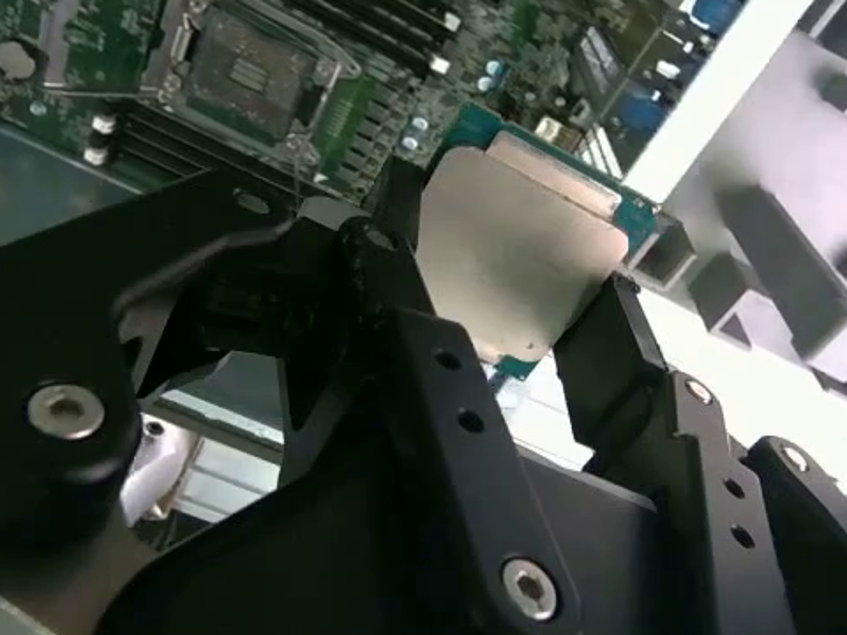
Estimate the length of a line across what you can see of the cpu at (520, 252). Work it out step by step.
Physical size ≈ 4.1 cm
Edge pixels: (422, 196), (593, 295)
Size in pixels = √((593 - 422)² + (295 - 196)²) = 198 px
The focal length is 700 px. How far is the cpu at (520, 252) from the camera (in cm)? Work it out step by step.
Depth = focal length · physical size / size in pixels = 700 · 4.1 / 198 = 14.5 cm
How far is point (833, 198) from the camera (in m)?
0.411
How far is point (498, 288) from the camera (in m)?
0.145
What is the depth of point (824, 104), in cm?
38.3
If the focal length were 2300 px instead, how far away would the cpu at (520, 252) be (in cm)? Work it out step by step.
Depth = focal length · physical size / size in pixels = 2300 · 4.1 / 198 = 47.6 cm
